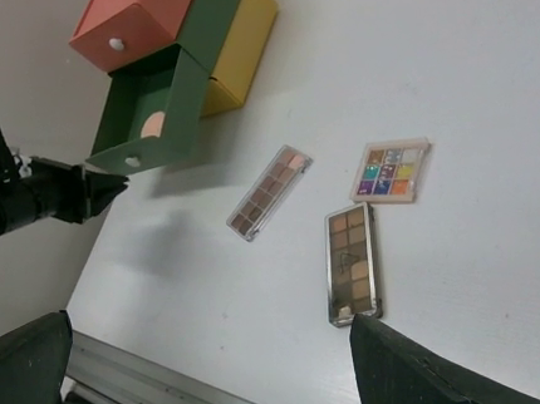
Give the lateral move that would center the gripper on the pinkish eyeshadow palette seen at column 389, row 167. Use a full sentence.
The side-to-side move that centers the gripper on the pinkish eyeshadow palette seen at column 389, row 167 is 175 mm to the right.
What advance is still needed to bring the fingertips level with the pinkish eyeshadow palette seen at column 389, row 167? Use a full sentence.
Along where the gripper points, the separation between its tips and the pinkish eyeshadow palette seen at column 389, row 167 is 332 mm.
